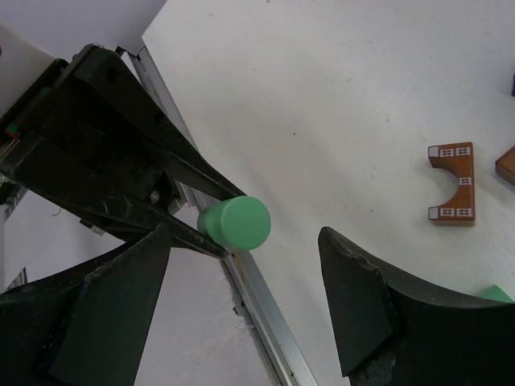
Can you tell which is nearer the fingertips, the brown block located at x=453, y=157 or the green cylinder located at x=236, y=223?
the green cylinder

